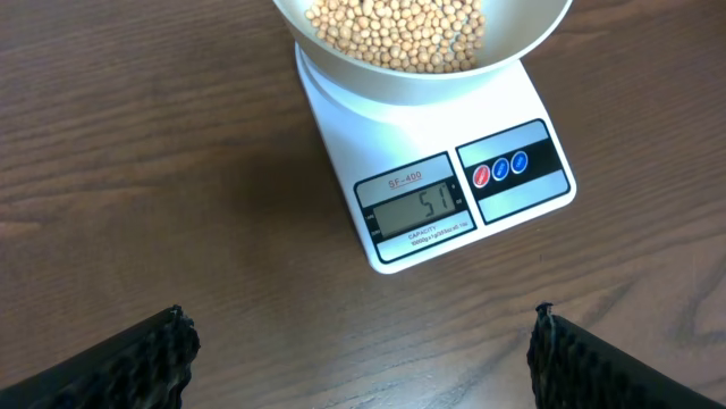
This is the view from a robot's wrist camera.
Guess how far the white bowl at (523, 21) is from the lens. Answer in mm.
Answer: It's 213 millimeters away.
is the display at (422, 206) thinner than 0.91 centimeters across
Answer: no
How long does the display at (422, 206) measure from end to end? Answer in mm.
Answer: I make the display at (422, 206) about 52 millimeters.
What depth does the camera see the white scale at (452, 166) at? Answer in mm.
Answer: It's 245 millimeters away.
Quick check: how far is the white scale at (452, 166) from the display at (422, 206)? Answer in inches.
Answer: approx 1.3 inches
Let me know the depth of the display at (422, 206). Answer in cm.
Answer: It's roughly 23.9 centimeters from the lens.
